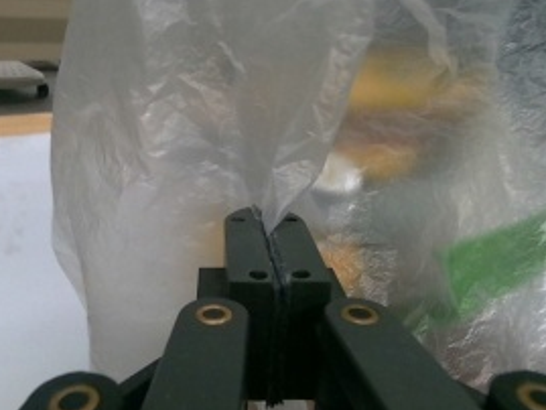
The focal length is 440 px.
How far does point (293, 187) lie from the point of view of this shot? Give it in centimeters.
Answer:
About 12 cm.
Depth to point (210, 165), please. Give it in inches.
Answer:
Around 5 in.
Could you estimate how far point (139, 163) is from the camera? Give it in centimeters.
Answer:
13 cm.
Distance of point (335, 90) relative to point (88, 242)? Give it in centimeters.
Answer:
roughly 10 cm
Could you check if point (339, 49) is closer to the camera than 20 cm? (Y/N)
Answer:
Y
